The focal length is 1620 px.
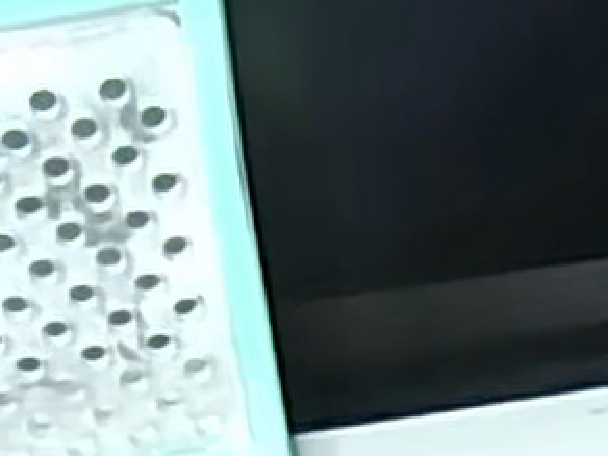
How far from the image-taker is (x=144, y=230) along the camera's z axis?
0.22 meters

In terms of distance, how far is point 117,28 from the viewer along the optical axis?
20.5 centimetres

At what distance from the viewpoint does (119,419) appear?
0.737 feet

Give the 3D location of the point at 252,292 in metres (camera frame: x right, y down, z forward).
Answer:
(-0.007, 0.009, 0.217)

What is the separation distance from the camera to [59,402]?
22.3 centimetres

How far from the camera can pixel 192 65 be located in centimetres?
20.8

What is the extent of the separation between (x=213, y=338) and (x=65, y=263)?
23 millimetres

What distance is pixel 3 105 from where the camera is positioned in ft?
0.68

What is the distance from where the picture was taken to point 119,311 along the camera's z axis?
0.22m

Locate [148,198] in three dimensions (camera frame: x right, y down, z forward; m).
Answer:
(-0.021, -0.004, 0.214)

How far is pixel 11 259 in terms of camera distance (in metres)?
0.21

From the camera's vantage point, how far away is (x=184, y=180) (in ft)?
0.70

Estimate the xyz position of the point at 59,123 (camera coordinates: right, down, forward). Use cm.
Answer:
(-3.2, -1.3, 20.9)
